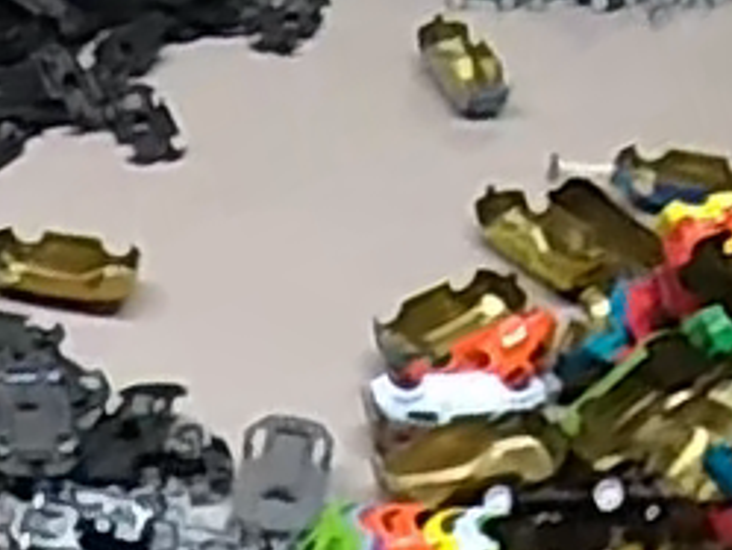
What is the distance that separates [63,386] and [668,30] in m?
0.413

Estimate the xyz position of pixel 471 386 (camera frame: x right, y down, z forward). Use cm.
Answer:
(3.7, 4.0, 60.8)

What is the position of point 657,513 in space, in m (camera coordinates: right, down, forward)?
(0.092, 0.077, 0.560)

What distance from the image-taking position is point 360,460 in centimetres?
59.4

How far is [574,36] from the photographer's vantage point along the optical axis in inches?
33.85

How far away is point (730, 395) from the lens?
0.624 meters

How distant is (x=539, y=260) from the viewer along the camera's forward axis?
2.321 feet

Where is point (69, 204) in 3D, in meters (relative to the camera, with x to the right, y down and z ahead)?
(-0.130, -0.031, 0.714)

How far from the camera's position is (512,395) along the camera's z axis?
60.5 centimetres

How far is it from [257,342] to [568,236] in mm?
148

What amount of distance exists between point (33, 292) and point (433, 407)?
0.174 m

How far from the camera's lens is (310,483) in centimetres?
58.1

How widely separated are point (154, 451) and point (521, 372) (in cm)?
13.8

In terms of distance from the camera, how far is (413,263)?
0.698m

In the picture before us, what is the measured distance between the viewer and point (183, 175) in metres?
0.746

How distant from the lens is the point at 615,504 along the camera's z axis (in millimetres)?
537

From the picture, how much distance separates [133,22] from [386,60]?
129 millimetres
